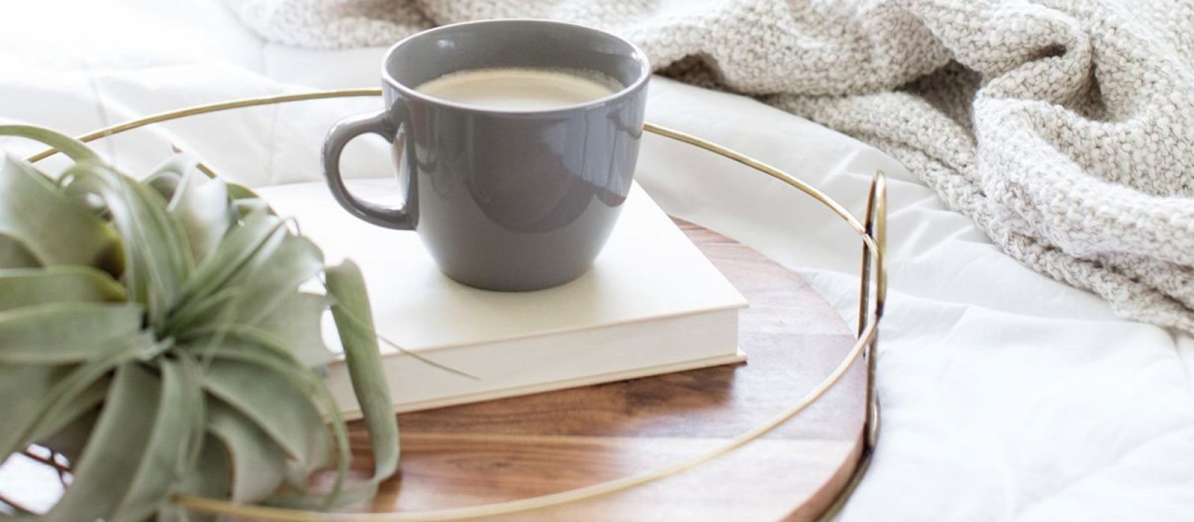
what is distance of the gray ceramic mug to the camera
In cm, please. A rough figure will do.
Answer:
approx. 64 centimeters
How long would a straight line from the gray ceramic mug seen at (x=503, y=157) to the green plant leaf seen at (x=364, y=365) be, in cm? A rough figure will do.
Answer:
approx. 9 centimeters
Any idea how far the mug handle seen at (x=333, y=168) is from the mug rim seen at (x=534, y=111), in cm? A rough figure will do.
Answer:
approx. 9 centimeters
Distance, the white hardcover book seen at (x=528, y=328) to the spot at pixel (x=137, y=400), in cm? A rough figure will do.
Answer:
approx. 16 centimeters
Please tell me the depth of the mug rim seen at (x=534, y=111) as seen from the camera. In cm, please. A rough figure will do.
Answer:
approx. 62 centimeters
Let me check the distance from the spot at pixel (x=716, y=313) to the spot at pixel (x=440, y=306). In cm, please. A rough figure will do.
Answer:
approx. 10 centimeters
Depth estimate for the green plant leaf seen at (x=364, y=365), please. In cm, please. A rough figure will do.
Answer:
approx. 62 centimeters
Estimate depth: the mug handle. In cm, please. A rough figure will do.
Answer:
approx. 67 centimeters
